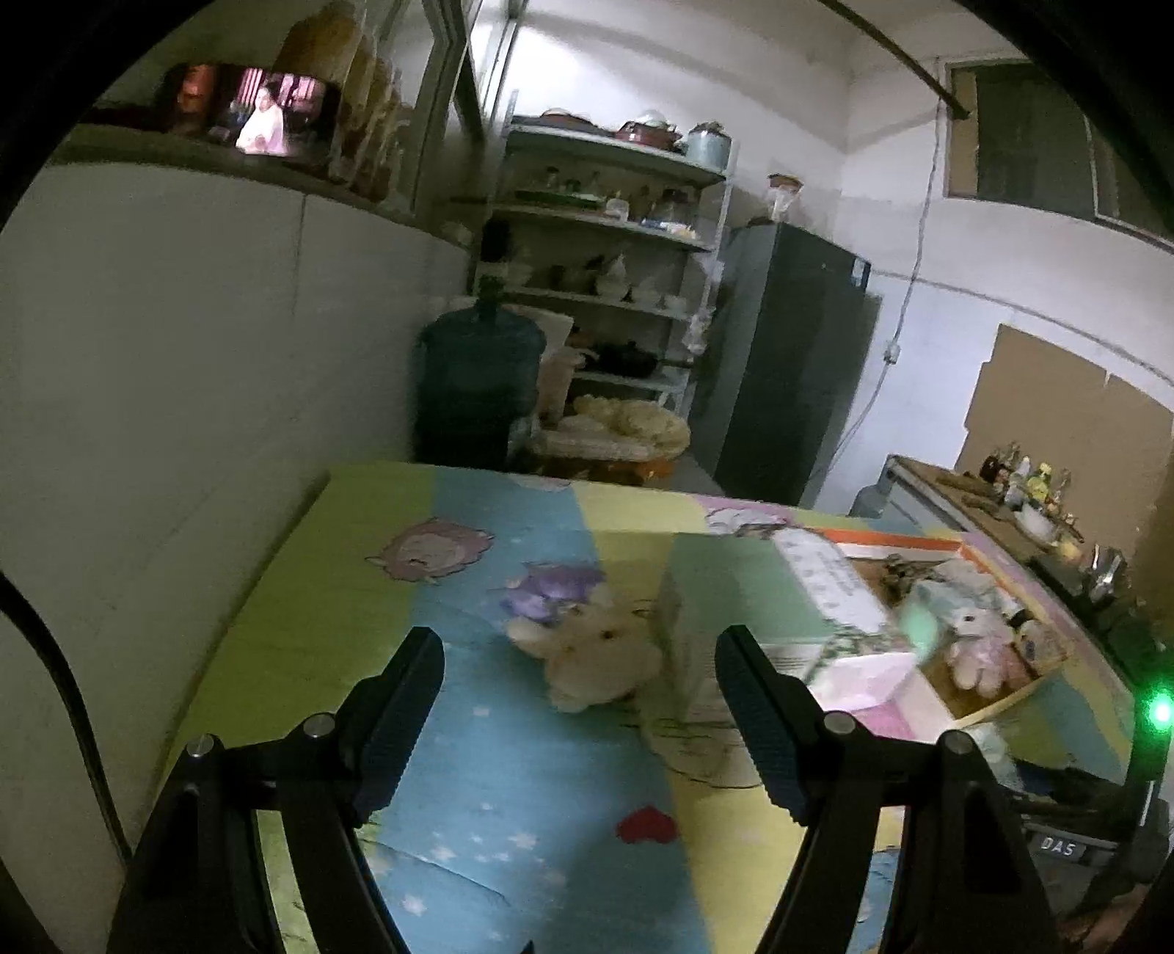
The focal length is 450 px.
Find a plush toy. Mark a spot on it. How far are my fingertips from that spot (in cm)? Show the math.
Where the fingertips would meet: pixel (582, 628), depth ≈ 13.1 cm
Plush toy: pixel (596, 650), depth ≈ 21.5 cm
Forward = object depth - fingertip depth = 21.5 - 13.1 = 8.4 cm
Right of the fingertips ≈ 0.7 cm
Down from the fingertips ≈ 3.4 cm
Total distance = √(forward² + right² + down²) = √(8.4² + 0.7² + 3.4²) = 9.1 cm
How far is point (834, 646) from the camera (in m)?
0.203
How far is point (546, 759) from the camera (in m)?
0.189
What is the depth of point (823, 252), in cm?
153.3
